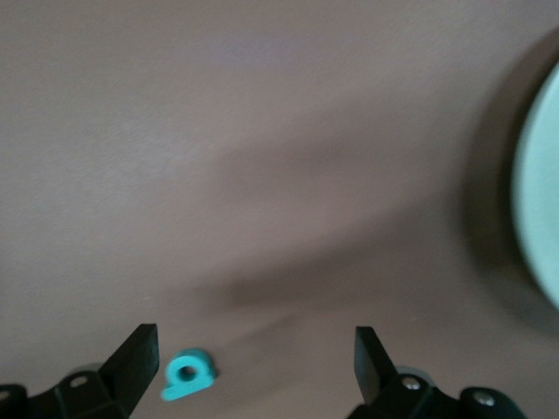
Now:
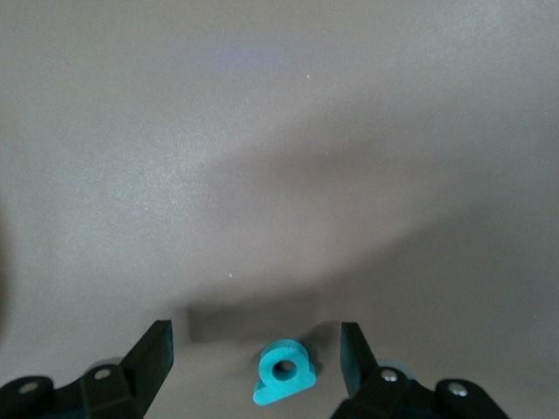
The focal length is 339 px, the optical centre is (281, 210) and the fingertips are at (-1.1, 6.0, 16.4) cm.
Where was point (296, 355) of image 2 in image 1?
[198, 362]
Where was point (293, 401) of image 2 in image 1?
[193, 398]
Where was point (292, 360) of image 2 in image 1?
[193, 366]
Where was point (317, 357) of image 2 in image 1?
[216, 363]
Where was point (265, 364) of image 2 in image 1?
[172, 369]
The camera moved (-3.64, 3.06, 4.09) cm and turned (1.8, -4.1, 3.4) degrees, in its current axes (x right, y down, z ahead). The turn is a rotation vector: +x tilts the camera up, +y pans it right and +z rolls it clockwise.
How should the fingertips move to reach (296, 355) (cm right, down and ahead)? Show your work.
Match in image 1: (198, 362)
Lens distortion: small
With the camera's turn undone = (198, 362) rotated by (-1.8, 4.1, -3.4) degrees = (232, 377)
Disparity in x = 232 - 296 = -64 px
Pixels from centre = 232 - 281 = -49 px
Depth = (focal length * move right - pixels from centre * move ahead) / disparity = (339 * (-3.64) - (-49) * 4.09) / (-64) = (-1233.96 - (-200.41)) / (-64) = -1033.55 / (-64) = 16.1 cm
Right of the camera = (x - centre x) * depth / focal length = (296 - 281) * 16.1 / 339 = 0.7 cm
Down from the camera = (y - centre y) * depth / focal length = (355 - 210) * 16.1 / 339 = 6.9 cm
Offset = (right, down, depth) - fingertips = (0.7, 6.9, 16.1) - (-1.1, 6.0, 16.4) = (1.8, 0.9, -0.3) cm
If I closed now, would that point be between the fingertips? yes
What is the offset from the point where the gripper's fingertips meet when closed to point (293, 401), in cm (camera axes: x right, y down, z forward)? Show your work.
Match in image 1: (193, 398)
Lens distortion: small
With the camera's turn undone = (193, 398) rotated by (-1.8, 4.1, -3.4) degrees = (229, 413)
Disparity in x = 229 - 293 = -64 px
Pixels from centre = 229 - 281 = -52 px
Depth = (focal length * move right - pixels from centre * move ahead) / disparity = (339 * (-3.64) - (-52) * 4.09) / (-64) = (-1233.96 - (-212.68)) / (-64) = -1021.28 / (-64) = 16.0 cm
Right of the camera = (x - centre x) * depth / focal length = (293 - 281) * 16.0 / 339 = 0.6 cm
Down from the camera = (y - centre y) * depth / focal length = (401 - 210) * 16.0 / 339 = 9.0 cm
Offset = (right, down, depth) - fingertips = (0.6, 9.0, 16.0) - (-1.1, 6.0, 16.4) = (1.7, 3.0, -0.4) cm
If I closed now, would that point be between the fingertips? no
